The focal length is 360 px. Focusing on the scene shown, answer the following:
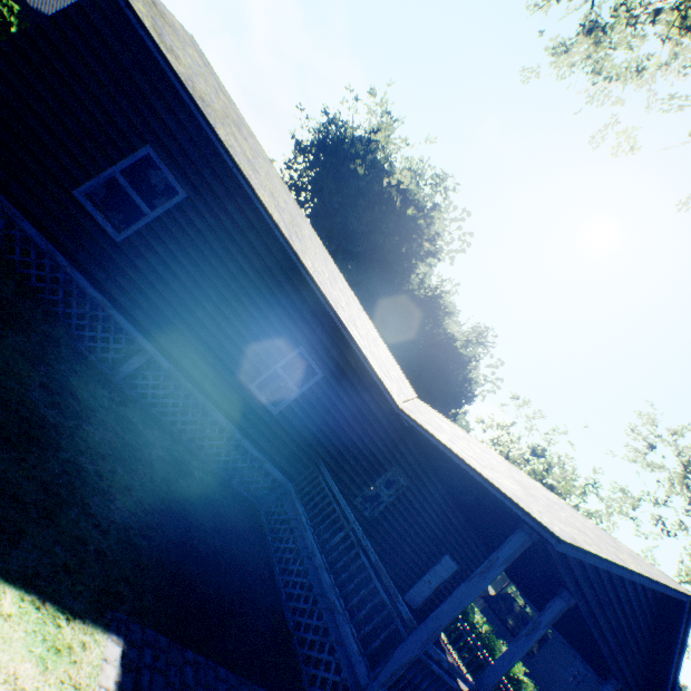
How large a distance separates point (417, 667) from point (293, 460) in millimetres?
5020

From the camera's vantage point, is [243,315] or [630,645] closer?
[243,315]

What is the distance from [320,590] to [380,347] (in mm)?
7880

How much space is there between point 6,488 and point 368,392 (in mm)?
7442

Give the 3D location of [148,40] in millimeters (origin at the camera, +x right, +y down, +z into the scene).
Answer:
(-2899, -4494, 5175)

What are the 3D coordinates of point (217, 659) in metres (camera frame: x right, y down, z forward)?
(-1.65, 4.05, 4.65)

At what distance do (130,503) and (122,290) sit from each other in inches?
158

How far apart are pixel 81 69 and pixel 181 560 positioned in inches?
318

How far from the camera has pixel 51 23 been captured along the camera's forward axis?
220 inches

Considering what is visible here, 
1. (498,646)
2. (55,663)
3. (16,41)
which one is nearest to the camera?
(55,663)

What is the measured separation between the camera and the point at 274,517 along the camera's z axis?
9.06 m

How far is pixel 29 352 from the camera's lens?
5.60 metres

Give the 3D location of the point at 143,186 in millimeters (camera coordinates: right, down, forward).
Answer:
(-8481, -6667, 14802)

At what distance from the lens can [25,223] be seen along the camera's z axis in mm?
6050

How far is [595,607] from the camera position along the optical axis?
7.41 metres

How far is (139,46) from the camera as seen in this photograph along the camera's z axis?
6072 mm

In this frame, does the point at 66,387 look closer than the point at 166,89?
Yes

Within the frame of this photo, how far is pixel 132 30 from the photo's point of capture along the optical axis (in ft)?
19.5

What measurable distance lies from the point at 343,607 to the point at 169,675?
132 inches

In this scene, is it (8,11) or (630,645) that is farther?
(8,11)

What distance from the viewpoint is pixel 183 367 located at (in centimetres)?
780

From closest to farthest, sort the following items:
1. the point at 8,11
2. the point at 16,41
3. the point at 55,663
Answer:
the point at 55,663
the point at 16,41
the point at 8,11

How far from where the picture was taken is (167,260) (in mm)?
7122
